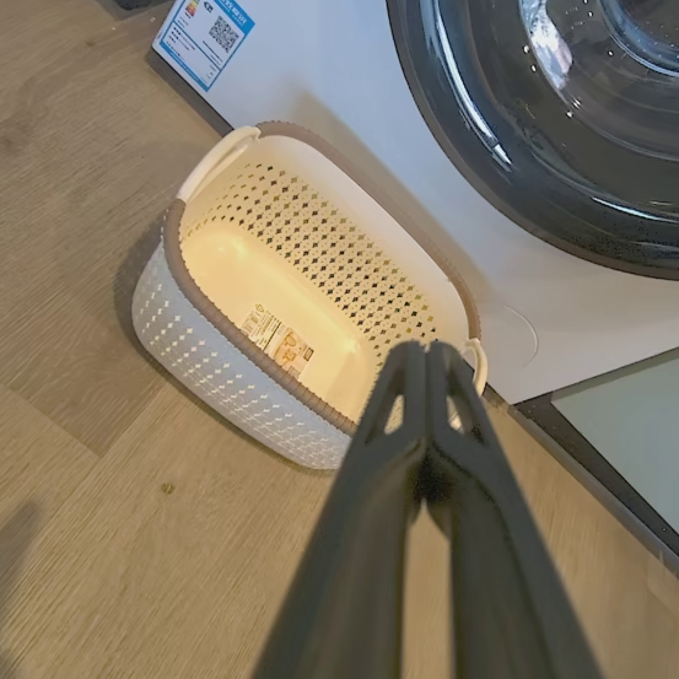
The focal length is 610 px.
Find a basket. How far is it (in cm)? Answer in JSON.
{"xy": [294, 284], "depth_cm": 66.8}
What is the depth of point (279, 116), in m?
0.65
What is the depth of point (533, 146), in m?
0.52
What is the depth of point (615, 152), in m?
0.52
